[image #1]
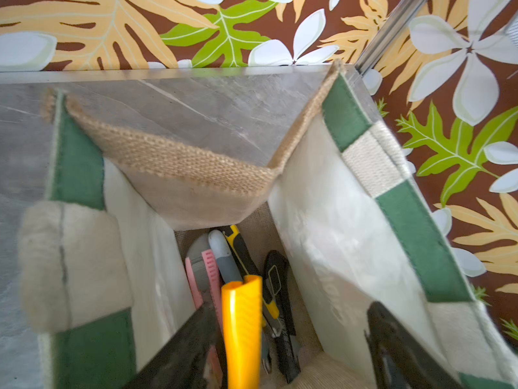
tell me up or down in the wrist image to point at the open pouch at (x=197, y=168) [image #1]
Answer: up
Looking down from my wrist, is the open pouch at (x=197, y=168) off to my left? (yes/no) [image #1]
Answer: yes
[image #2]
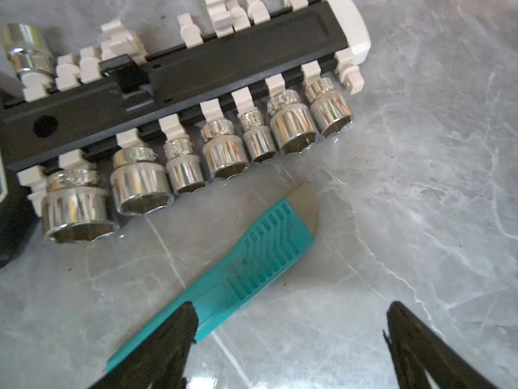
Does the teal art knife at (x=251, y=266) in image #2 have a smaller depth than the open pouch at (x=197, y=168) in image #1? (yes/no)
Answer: no
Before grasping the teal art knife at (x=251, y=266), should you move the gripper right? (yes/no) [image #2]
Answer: no
